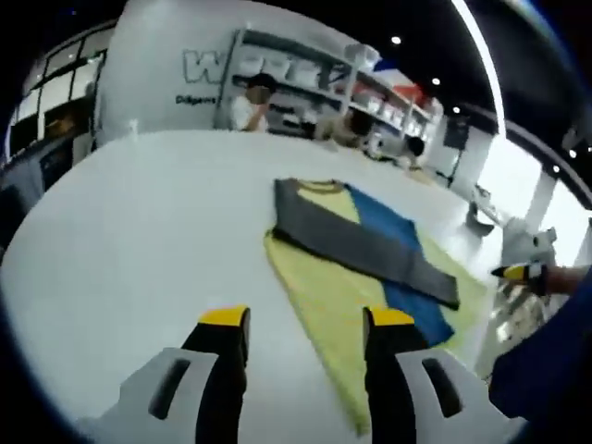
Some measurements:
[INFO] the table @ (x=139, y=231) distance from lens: 193 mm.
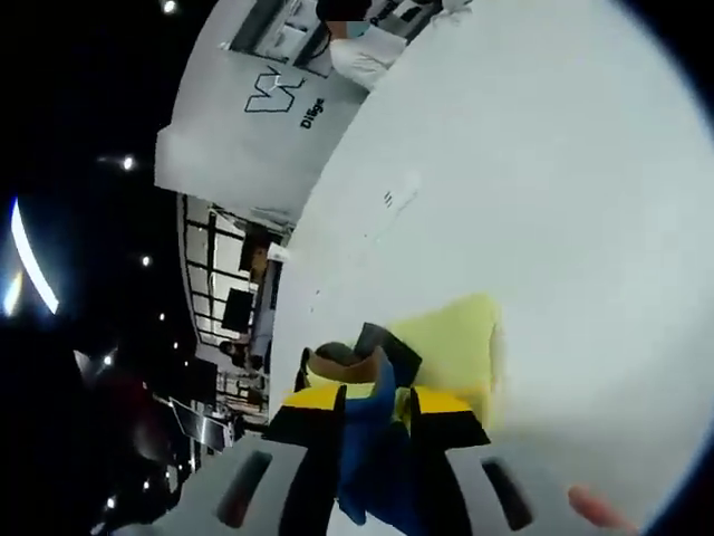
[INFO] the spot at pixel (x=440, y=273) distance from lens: 164 mm.
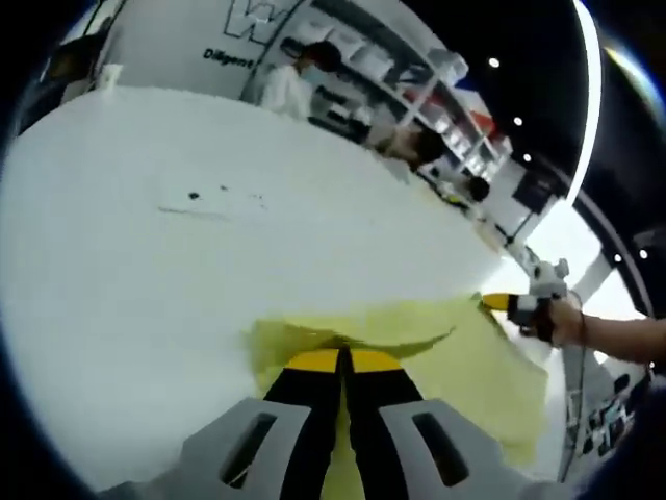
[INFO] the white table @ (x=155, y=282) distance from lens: 98 mm.
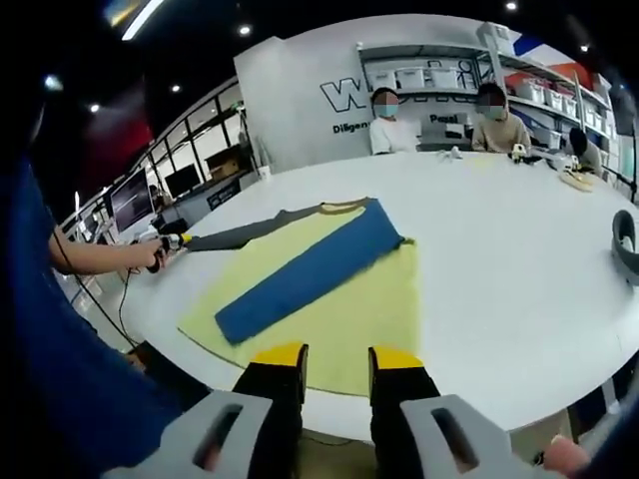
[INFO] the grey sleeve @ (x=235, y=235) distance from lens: 551 mm.
